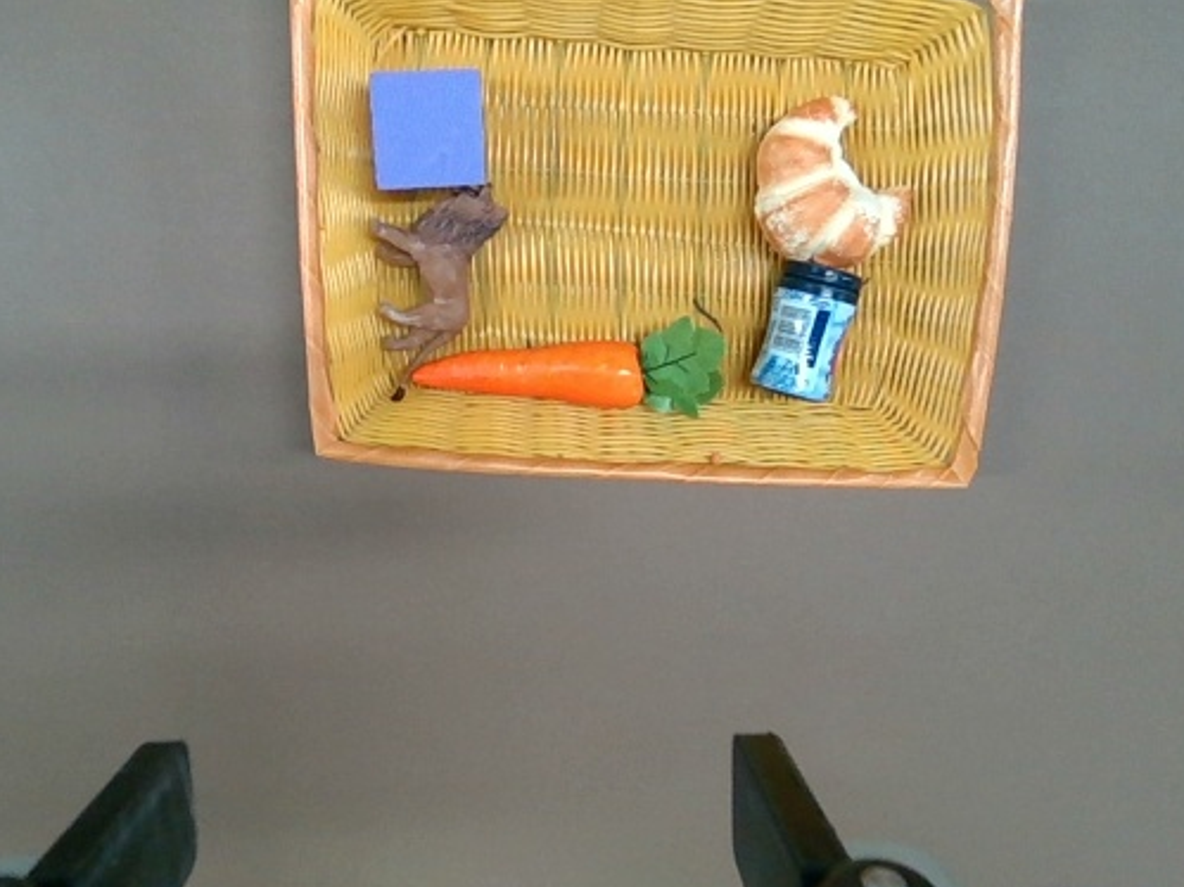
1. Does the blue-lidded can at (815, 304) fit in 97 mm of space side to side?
yes
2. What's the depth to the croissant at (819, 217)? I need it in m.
0.52
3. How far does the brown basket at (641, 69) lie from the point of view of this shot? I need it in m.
0.55
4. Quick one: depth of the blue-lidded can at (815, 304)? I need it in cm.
54
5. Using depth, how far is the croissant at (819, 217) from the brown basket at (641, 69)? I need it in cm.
14
